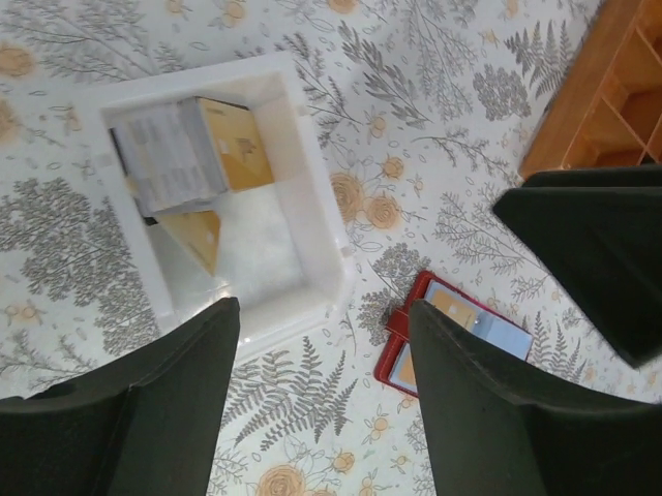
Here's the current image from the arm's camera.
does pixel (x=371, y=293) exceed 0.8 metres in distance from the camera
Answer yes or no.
No
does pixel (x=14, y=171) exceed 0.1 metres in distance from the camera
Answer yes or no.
Yes
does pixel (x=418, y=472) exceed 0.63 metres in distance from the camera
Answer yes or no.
No
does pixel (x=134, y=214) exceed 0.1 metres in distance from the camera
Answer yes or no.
Yes
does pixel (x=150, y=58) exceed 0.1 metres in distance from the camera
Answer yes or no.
Yes
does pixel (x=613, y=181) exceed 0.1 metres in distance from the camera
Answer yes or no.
Yes
